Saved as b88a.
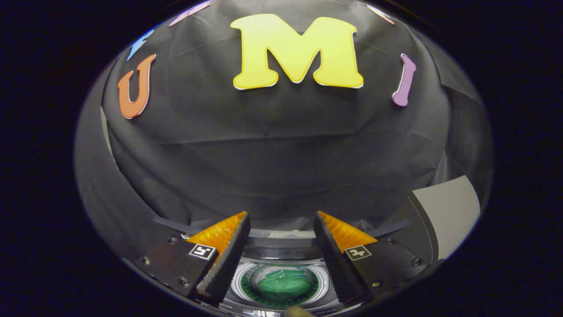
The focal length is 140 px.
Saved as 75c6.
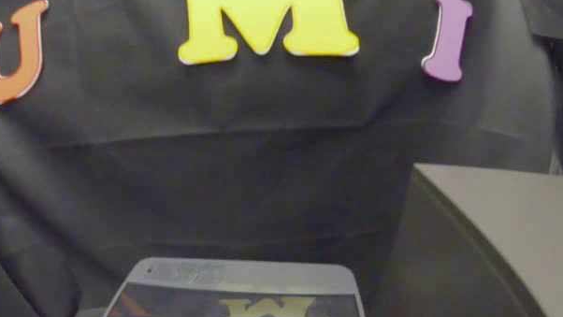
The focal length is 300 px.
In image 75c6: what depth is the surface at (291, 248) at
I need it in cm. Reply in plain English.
Its depth is about 76.8 cm.
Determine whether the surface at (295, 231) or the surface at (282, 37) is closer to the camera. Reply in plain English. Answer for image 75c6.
The surface at (282, 37) is closest.
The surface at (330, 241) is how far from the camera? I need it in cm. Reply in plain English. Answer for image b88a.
Around 8.9 cm.
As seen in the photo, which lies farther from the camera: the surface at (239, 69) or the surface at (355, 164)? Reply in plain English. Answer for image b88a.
It would be the surface at (355, 164).
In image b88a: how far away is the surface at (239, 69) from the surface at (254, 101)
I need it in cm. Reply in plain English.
Close to 11.9 cm.
